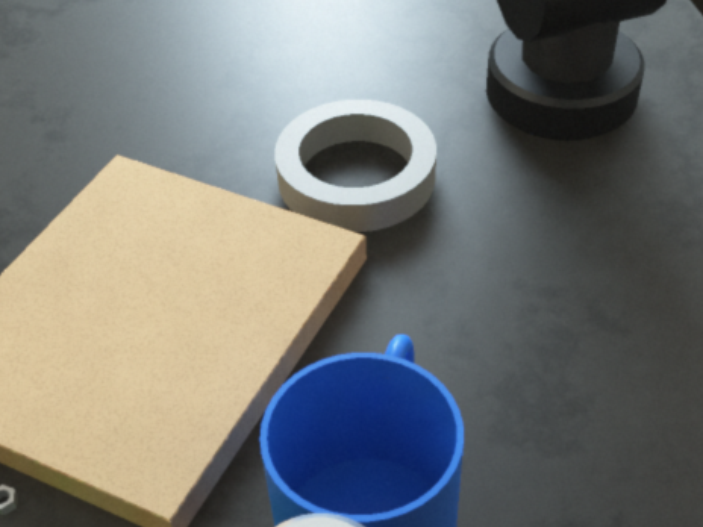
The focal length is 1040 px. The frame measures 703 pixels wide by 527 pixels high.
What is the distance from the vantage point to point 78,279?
0.624 metres

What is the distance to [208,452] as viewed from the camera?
21.07 inches

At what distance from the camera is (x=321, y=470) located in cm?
54.5

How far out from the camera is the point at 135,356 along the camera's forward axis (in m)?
0.581

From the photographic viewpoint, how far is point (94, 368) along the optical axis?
57.6cm

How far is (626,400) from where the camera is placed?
0.575 metres

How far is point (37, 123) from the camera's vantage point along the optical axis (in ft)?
2.505

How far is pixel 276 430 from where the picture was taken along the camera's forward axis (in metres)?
0.480

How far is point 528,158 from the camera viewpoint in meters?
0.720
